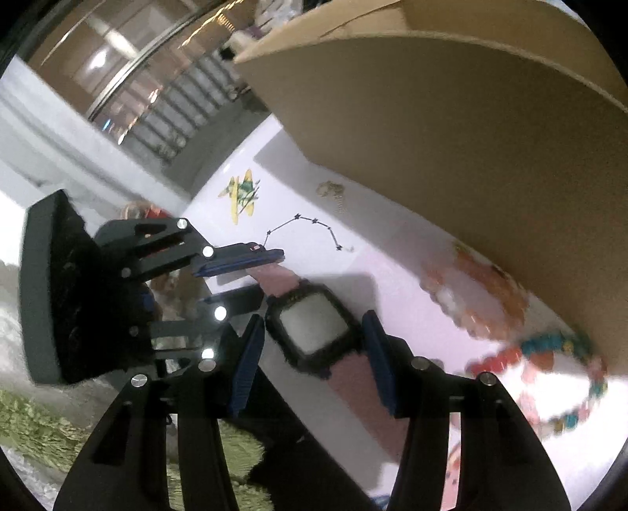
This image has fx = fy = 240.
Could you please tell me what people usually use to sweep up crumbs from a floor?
A broom and dustpan.
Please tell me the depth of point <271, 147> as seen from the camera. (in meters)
0.235 m.
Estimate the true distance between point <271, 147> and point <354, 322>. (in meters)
0.205 m.
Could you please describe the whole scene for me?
A black gripper reaches over a white surface decorated with small drawings, where a watch with a pink strap lies between its fingers. Colourful beaded bracelets and a brown cardboard box are on the right side. A metal railing is visible in the background, and something green and fuzzy is at the lower left.
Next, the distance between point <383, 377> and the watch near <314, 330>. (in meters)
0.039 m.
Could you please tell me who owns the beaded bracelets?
I'm afraid the photo can't tell me who owns them.
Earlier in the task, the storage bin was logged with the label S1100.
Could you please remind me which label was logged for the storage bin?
The storage bin was logged with the label S1100.
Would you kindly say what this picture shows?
It shows black gripper fingers around a watch with a pink strap on a white surface, with beaded bracelets and a cardboard box nearby.
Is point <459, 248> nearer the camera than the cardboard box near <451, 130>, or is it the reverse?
The cardboard box near <451, 130>.
